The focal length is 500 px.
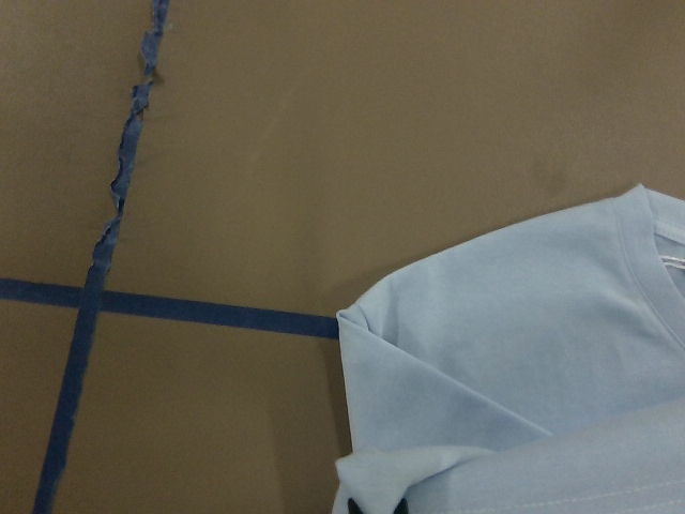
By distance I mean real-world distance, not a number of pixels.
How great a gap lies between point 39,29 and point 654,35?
0.34 m

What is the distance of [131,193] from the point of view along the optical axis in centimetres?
25.1

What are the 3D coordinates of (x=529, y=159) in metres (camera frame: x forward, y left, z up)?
(0.262, -0.098, 0.053)

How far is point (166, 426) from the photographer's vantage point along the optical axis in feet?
0.74

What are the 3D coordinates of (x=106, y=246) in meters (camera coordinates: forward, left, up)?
(0.244, 0.116, 0.006)

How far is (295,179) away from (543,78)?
14.7cm

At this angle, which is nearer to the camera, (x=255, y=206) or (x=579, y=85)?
(x=255, y=206)

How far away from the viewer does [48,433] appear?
0.735ft

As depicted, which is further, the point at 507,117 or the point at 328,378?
the point at 507,117

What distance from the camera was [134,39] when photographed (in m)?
0.27

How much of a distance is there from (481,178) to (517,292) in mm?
62

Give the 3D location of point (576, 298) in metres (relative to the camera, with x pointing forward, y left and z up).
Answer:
(0.243, -0.114, -0.019)

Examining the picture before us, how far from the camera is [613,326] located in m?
0.24

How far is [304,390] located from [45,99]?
20.3cm

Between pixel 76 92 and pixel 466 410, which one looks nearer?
pixel 466 410

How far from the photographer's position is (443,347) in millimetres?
236

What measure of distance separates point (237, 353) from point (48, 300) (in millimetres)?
94

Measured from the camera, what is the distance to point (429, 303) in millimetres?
241

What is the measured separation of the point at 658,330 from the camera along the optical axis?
24.1 cm

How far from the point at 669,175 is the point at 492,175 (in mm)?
95

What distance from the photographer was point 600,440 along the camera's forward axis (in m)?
0.21
